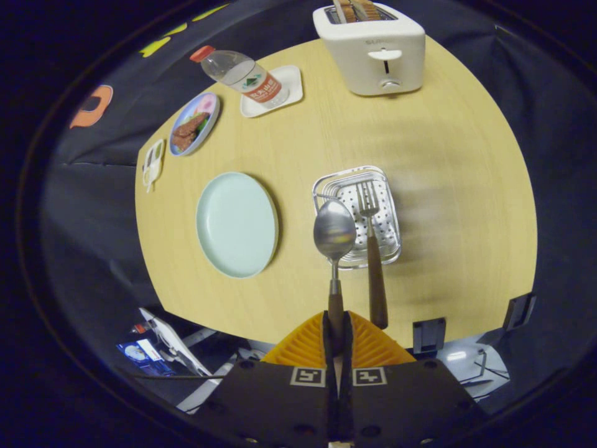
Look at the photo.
Q1. Say whether the spoon near column 334, row 239 sits closer to the lens than the plate near column 237, row 224 does. Write 1 for yes and 0 for no.
A1. 1

Q2. i need the depth for the surface at column 206, row 112
Use centimeters.
A2. 38.5 centimetres.

Q3. does the camera sit more than 50 centimetres from the surface at column 398, row 203
Write 1 for yes and 0 for no.
A3. 0

Q4. how far apart the surface at column 285, row 207 and the plate near column 237, row 224
Use centimeters.
A4. 10.9 centimetres.

Q5. Between the surface at column 257, row 247 and the surface at column 378, row 185, what's closest to the camera?
A5. The surface at column 378, row 185.

Q6. depth check: the surface at column 436, row 182 vs the surface at column 285, row 207, which is farther
A6. The surface at column 285, row 207.

